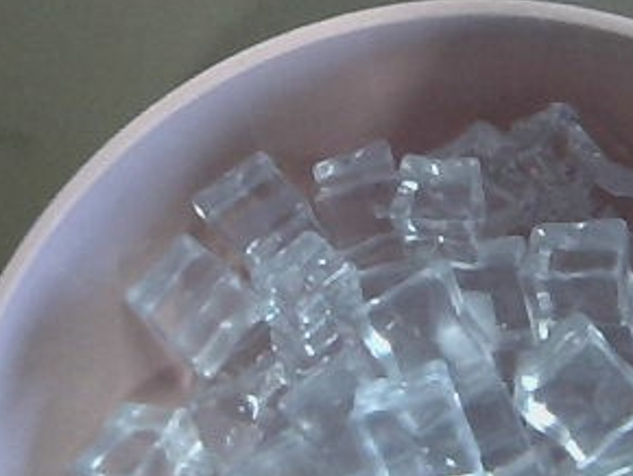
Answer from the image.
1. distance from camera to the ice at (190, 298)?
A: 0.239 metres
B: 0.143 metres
A
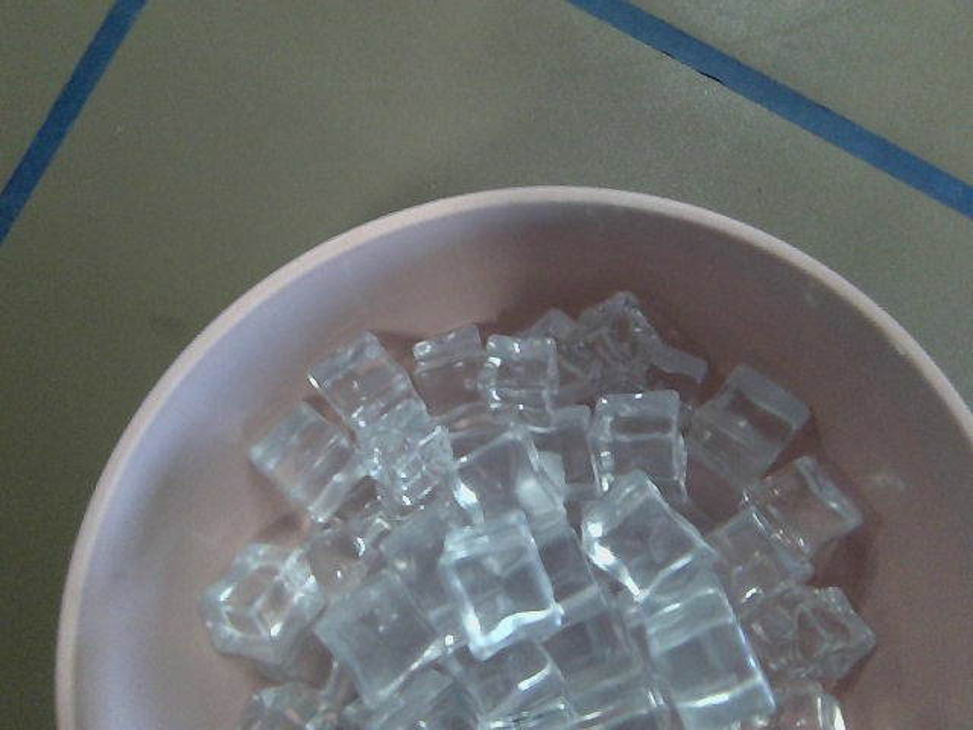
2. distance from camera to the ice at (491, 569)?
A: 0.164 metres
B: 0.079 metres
A
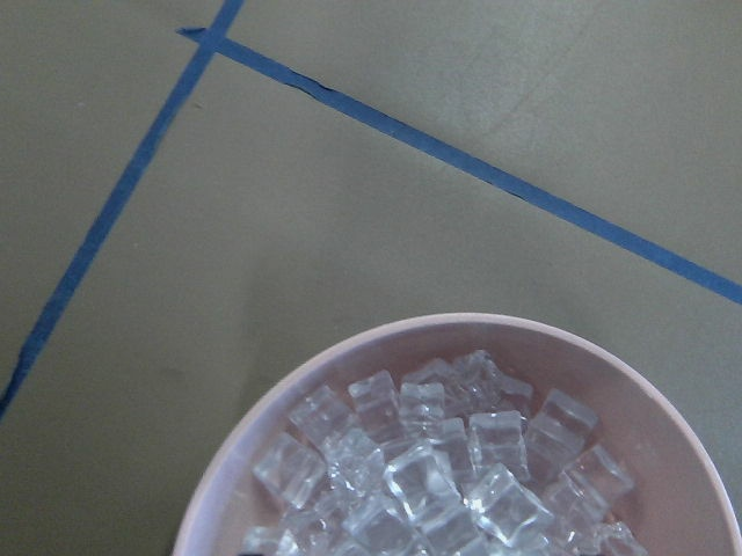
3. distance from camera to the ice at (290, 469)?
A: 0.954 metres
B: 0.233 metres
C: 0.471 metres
B
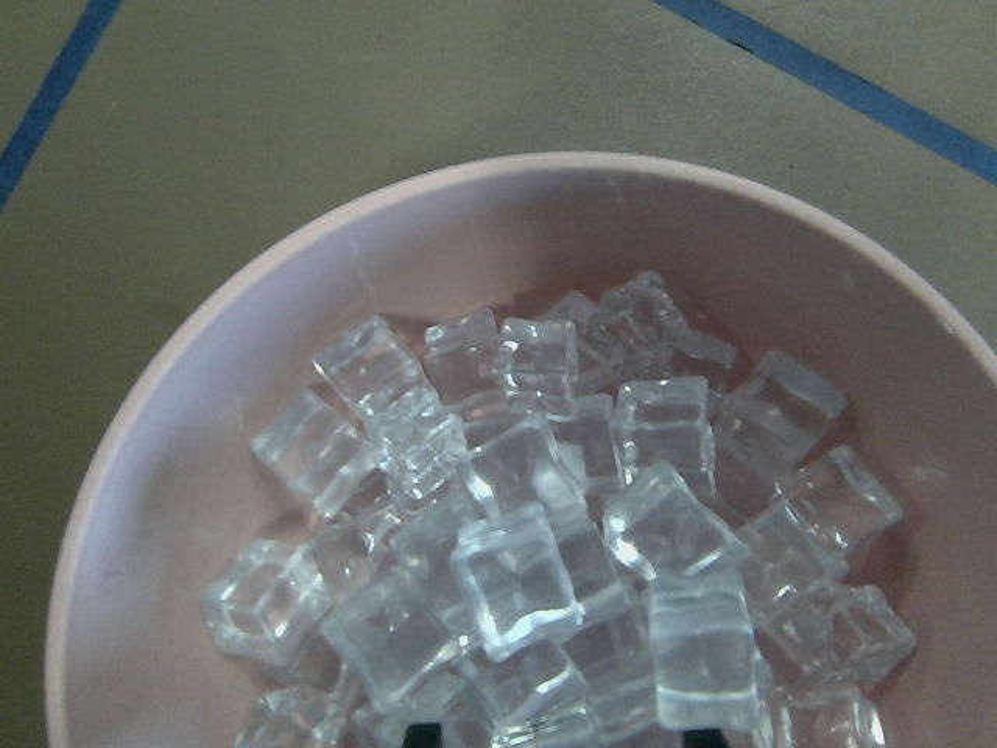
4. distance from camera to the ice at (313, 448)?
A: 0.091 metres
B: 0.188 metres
B
